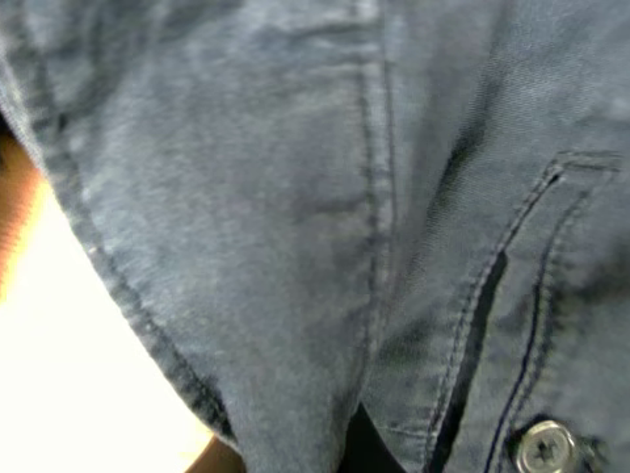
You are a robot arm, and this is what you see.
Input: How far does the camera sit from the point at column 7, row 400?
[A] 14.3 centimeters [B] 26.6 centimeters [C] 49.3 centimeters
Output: A
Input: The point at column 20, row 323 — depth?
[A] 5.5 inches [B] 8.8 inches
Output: A
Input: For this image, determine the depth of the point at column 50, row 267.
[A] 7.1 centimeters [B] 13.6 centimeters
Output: B
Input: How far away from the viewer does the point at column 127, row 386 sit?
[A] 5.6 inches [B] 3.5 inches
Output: A
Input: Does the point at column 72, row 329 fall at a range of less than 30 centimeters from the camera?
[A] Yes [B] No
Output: A
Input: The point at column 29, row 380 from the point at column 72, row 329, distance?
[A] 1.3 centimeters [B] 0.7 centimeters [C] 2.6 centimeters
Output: C
